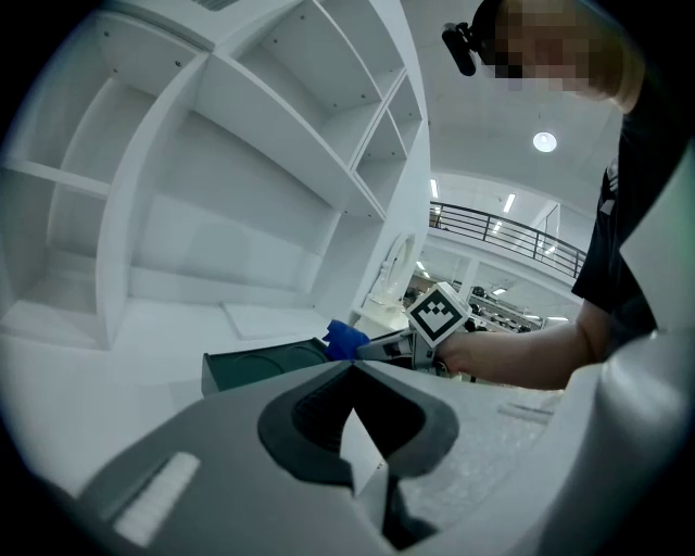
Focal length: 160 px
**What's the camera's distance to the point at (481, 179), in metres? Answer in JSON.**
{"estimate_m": 3.40}

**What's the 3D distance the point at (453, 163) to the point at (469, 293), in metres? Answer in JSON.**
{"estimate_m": 3.44}

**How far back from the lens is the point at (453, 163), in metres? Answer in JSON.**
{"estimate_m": 3.40}

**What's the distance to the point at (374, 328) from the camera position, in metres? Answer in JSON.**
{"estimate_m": 1.22}

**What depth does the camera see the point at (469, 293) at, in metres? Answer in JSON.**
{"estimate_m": 3.30}

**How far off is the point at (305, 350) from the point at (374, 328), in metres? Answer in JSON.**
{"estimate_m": 0.97}

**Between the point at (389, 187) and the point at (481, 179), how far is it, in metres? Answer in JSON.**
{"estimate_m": 5.07}

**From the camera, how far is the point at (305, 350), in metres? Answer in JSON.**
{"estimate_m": 0.33}

